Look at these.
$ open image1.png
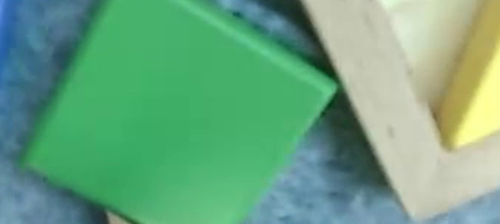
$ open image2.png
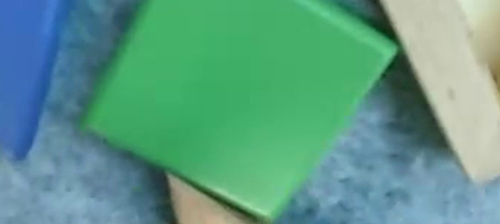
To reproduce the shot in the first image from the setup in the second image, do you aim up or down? up
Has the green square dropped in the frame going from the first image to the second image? no
